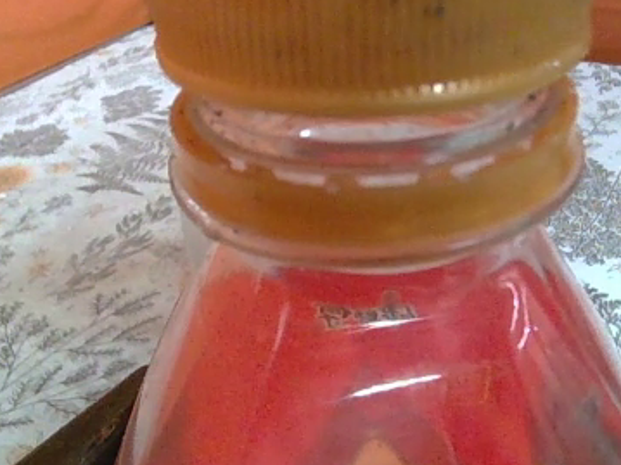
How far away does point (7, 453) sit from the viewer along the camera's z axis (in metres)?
0.29

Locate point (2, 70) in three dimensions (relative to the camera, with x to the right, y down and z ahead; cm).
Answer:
(-29.9, -15.9, 66.2)

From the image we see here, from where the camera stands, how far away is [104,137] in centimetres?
52.5

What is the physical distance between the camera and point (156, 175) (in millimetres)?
469

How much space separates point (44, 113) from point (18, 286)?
241 mm

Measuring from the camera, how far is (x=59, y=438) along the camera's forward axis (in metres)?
0.07

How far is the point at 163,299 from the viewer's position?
35.8cm

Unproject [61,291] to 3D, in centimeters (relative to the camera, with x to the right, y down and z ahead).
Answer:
(-13.2, 3.0, 37.2)

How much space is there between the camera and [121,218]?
0.43 metres

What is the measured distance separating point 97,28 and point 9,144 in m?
0.28

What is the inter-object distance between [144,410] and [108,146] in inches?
17.82

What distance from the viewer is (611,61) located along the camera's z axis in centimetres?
61.8

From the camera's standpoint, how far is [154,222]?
1.376 ft

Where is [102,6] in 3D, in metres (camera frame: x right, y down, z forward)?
(-0.233, -0.255, 0.753)

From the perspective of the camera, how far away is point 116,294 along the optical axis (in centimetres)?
36.5
